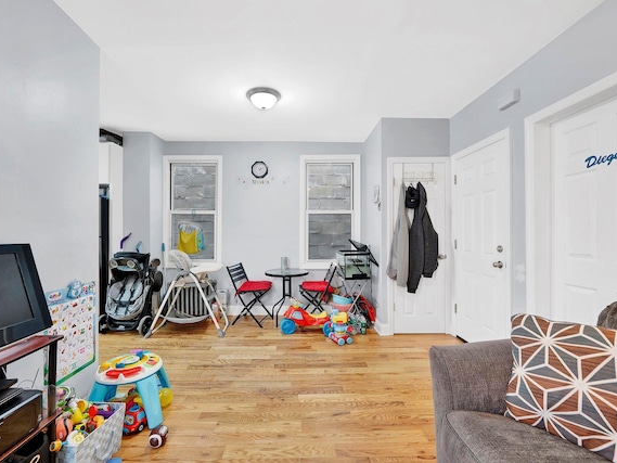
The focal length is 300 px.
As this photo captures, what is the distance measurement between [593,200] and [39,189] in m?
3.21

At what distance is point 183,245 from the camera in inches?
174

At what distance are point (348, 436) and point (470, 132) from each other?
2869 millimetres

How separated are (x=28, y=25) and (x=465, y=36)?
253 centimetres

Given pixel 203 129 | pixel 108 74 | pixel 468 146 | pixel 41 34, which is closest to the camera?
pixel 41 34

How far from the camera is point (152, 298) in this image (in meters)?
3.83

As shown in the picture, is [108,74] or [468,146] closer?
[108,74]

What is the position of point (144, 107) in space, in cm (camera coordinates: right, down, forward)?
(-170, -128, 319)

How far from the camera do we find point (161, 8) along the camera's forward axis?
176cm

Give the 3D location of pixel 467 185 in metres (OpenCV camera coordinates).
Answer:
(1.64, -0.47, 3.07)

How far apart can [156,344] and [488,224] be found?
3.50 m

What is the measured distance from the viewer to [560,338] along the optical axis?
1092 millimetres

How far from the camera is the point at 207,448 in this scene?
1692mm

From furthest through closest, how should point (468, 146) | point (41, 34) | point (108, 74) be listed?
point (468, 146) > point (108, 74) > point (41, 34)

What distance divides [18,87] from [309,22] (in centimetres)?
159

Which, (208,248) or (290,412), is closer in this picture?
(290,412)

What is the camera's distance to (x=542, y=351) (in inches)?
43.5

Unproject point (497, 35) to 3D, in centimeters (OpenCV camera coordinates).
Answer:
(125, -130, 198)

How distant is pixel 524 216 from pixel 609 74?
992 millimetres

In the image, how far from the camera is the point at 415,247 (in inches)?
131

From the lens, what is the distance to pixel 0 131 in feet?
4.74

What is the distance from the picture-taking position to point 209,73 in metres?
2.49

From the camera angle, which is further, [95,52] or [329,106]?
[329,106]
